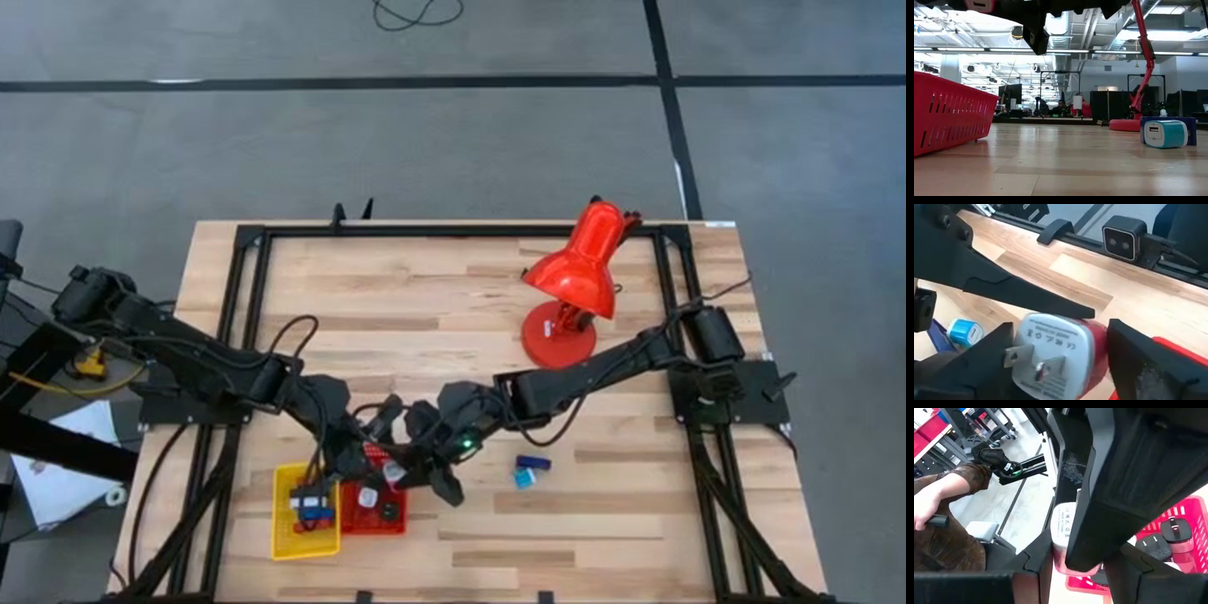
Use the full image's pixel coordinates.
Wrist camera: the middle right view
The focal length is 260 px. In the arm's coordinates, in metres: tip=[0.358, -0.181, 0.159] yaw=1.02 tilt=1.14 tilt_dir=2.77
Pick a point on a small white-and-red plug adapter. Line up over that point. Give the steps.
Small white-and-red plug adapter: at (1052, 357)
Where the gripper would land: (1062, 331)
Gap right in the picture ≈ -0.001 m
Gap up in the picture ≈ -0.017 m
Picture right, in the arm's axes = (cos(yaw), sin(yaw)) = (cos(1.02), sin(1.02)) = (0.523, 0.852)
Picture up, in the arm's axes = (-sin(yaw), cos(yaw)) = (-0.852, 0.523)
Move = gap right * picture right + gap up * picture up = -0.001 * (0.523, 0.852) + (-0.017) * (-0.852, 0.523) = (0.014, -0.010) m
New position = tip + move = (0.358, -0.181) + (0.014, -0.010) = (0.372, -0.191) m
Distance to move = sqrt(0.014^2 + (-0.010)^2) = 0.017 m
Lined up to begin with (within 0.02 m)? 0.017 < 0.02, so yes
